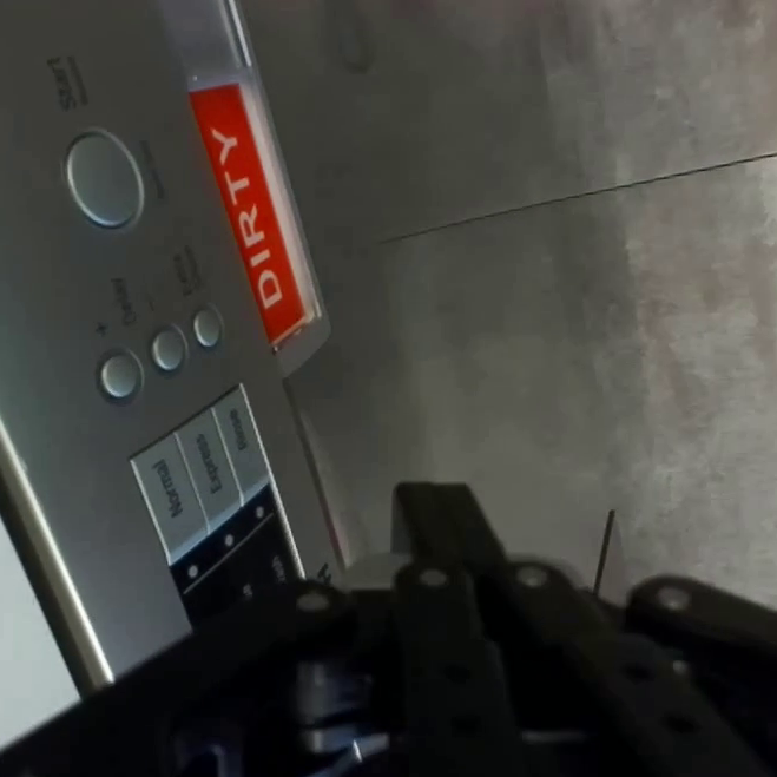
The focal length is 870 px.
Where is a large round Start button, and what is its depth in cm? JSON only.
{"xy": [103, 178], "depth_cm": 19.5}
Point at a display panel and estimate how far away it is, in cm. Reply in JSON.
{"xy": [229, 566], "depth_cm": 22.6}
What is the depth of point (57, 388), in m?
0.18
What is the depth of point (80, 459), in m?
0.19
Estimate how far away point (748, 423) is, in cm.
89.8
